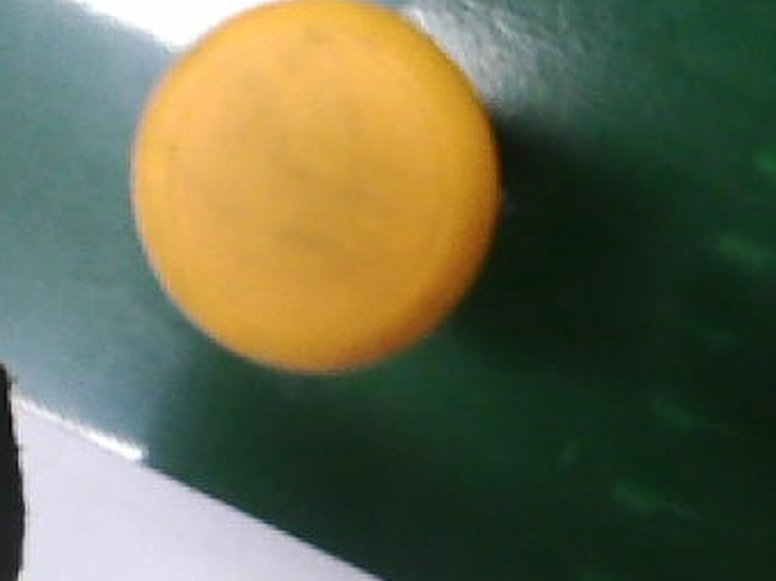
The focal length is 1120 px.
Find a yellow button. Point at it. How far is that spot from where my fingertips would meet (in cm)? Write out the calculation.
Where the fingertips would meet: pixel (431, 446), depth ~ 11.7 cm
Yellow button: pixel (314, 186), depth ~ 11.9 cm
Ahead = object depth - fingertip depth = 11.9 - 11.7 = 0.2 cm
Right of the fingertips ~ -1.2 cm
Down from the fingertips ~ -2.7 cm
Distance = sqrt(ahead**2 + right**2 + down**2) = sqrt(0.2**2 + (-1.2)**2 + (-2.7)**2) = 3.0 cm
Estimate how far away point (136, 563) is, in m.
0.26
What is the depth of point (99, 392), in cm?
19.0
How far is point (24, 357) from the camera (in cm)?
19.0
